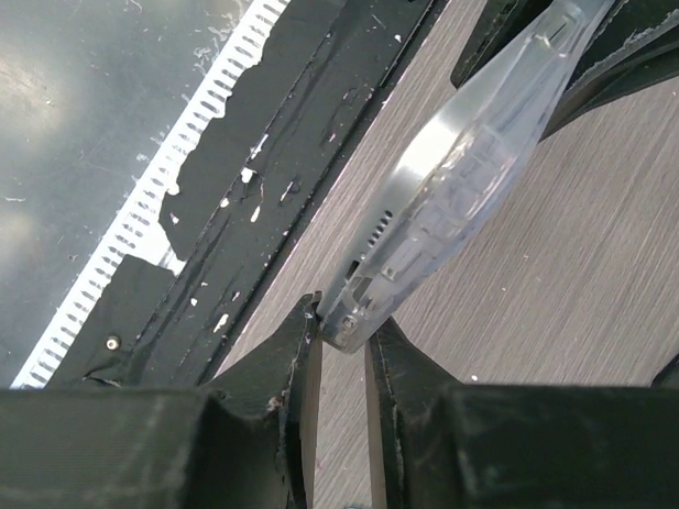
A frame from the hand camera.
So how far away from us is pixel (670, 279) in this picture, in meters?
0.414
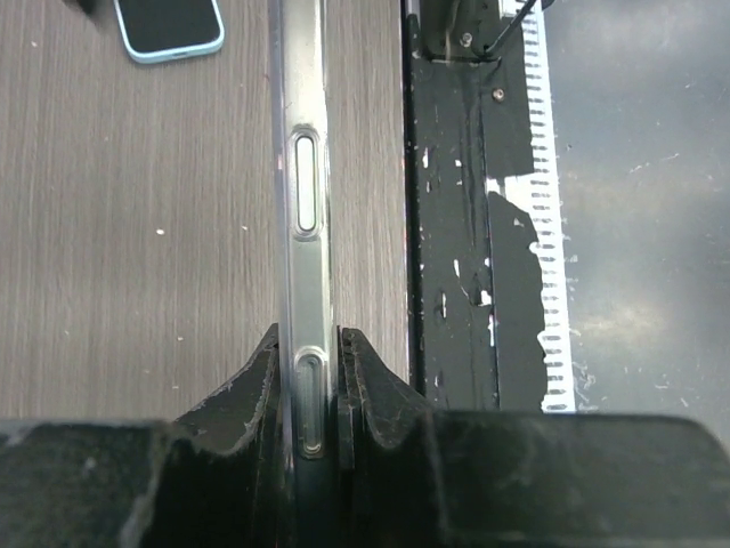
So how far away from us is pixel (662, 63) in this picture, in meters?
0.484
